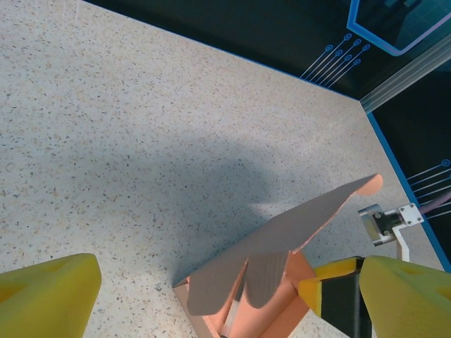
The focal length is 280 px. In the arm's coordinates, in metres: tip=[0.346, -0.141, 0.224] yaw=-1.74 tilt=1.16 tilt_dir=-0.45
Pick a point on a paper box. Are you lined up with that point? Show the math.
Paper box: pixel (271, 309)
Spot straight below the gripper: (103, 320)
Gap right in the picture: about 0.190 m
Gap up in the picture: about 0.022 m
Picture right, in the arm's axes = (cos(yaw), sin(yaw)) = (cos(-1.74), sin(-1.74)) = (-0.168, -0.986)
Picture up, in the arm's axes = (-sin(yaw), cos(yaw)) = (0.986, -0.168)
Move = gap right * picture right + gap up * picture up = 0.190 * (-0.168, -0.986) + 0.022 * (0.986, -0.168) = (-0.010, -0.191) m
Target = tip + move = (0.346, -0.141) + (-0.010, -0.191) = (0.336, -0.332) m
Distance to move = sqrt((-0.010)^2 + (-0.191)^2) = 0.191 m
Lined up (within 0.02 m)? 0.191 >= 0.02, so no
